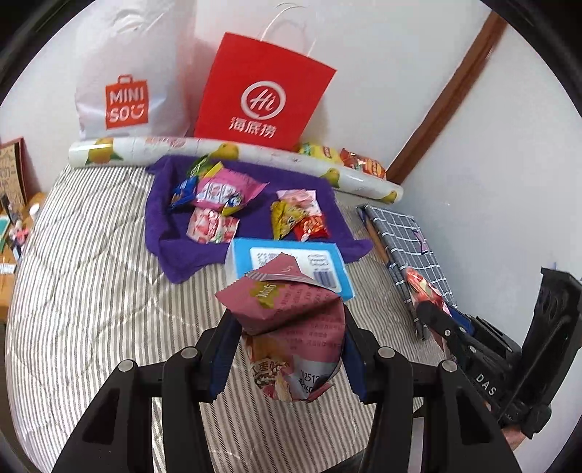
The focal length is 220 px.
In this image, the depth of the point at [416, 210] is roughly 0.698 m.
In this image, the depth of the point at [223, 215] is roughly 0.312 m.
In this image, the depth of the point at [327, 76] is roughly 0.329 m.
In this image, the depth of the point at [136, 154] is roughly 0.304 m.
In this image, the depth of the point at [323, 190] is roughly 0.467 m.
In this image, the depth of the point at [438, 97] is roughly 0.497 m.
